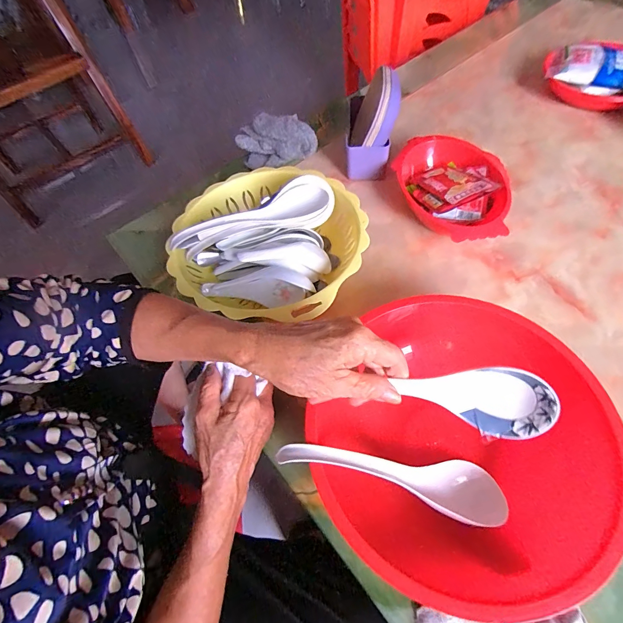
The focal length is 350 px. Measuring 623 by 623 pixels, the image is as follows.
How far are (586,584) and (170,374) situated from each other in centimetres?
68.7

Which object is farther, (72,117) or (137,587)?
(72,117)

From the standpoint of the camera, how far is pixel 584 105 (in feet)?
2.014

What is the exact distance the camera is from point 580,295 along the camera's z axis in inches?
16.81

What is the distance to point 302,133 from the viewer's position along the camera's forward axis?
1.879 ft

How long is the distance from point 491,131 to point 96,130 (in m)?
1.622

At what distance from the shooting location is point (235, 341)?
0.836 feet

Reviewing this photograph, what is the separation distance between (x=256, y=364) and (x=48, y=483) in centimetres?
17.8

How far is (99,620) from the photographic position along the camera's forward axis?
235 mm

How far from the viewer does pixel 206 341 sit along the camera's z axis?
263mm

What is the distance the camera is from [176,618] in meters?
0.288

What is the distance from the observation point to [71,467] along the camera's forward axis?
286 millimetres

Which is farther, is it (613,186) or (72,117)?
(72,117)

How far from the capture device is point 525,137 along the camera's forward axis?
595mm

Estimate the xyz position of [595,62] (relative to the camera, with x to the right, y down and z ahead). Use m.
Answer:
(0.494, -0.433, 0.605)

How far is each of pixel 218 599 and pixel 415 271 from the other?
41.3 centimetres

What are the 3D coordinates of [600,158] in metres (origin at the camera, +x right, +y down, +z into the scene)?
(0.455, -0.241, 0.548)

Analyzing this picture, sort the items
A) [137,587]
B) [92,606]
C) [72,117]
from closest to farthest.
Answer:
1. [92,606]
2. [137,587]
3. [72,117]

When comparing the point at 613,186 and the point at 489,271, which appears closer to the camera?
the point at 489,271

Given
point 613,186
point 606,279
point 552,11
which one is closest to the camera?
point 606,279

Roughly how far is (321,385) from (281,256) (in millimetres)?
215

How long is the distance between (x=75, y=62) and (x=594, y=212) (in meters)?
1.521

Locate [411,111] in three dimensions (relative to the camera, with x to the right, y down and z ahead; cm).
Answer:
(18.9, -38.0, 66.2)
